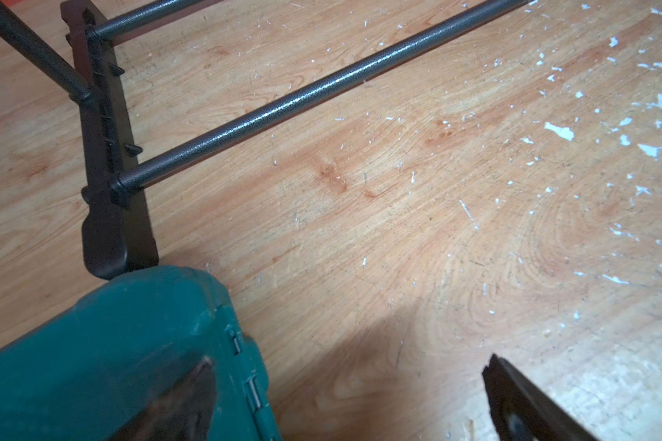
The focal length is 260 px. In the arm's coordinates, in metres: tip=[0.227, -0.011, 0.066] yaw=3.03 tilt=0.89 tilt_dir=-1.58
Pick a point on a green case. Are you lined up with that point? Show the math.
Green case: pixel (84, 364)
Going straight down, the gripper lands at: (352, 364)
Gap right in the image ≈ -0.104 m
Gap up in the image ≈ 0.002 m
Image right, in the arm's axes = (cos(yaw), sin(yaw)) = (cos(3.03), sin(3.03)) = (-0.994, 0.111)
Image up, in the arm's axes = (-sin(yaw), cos(yaw)) = (-0.111, -0.994)
Move = gap right · image right + gap up · image up = -0.104 · (-0.994, 0.111) + 0.002 · (-0.111, -0.994) = (0.103, -0.014) m
Goal = tip + move = (0.227, -0.011) + (0.103, -0.014) = (0.330, -0.025) m
Distance to move = √(0.103² + (-0.014)²) = 0.104 m
Lined up (within 0.02 m)? 0.104 ≥ 0.02, so no
